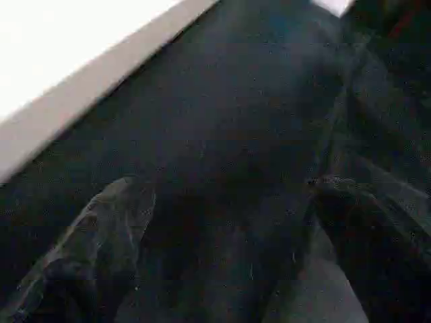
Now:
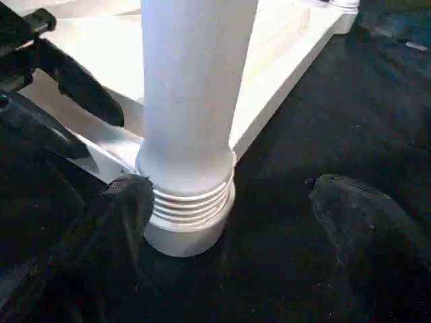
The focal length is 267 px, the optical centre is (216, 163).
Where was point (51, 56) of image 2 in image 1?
out of view
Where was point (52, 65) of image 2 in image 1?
out of view
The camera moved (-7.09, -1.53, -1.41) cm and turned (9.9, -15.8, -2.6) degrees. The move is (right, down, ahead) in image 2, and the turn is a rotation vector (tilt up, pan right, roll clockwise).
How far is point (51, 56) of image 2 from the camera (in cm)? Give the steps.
Match in image 1: out of view, so can't triangulate
Estimated depth ≈ 20.0 cm
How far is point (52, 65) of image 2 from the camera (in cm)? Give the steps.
Match in image 1: out of view, so can't triangulate
Estimated depth ≈ 20.4 cm
